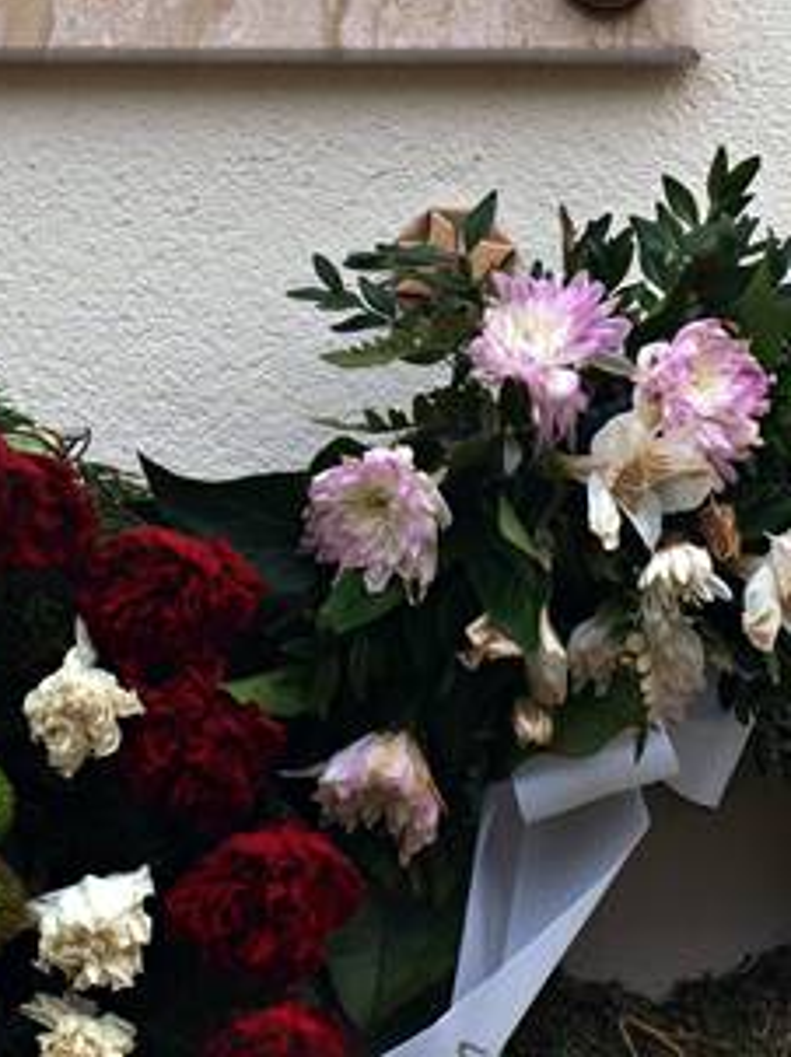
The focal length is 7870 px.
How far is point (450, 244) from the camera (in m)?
3.340
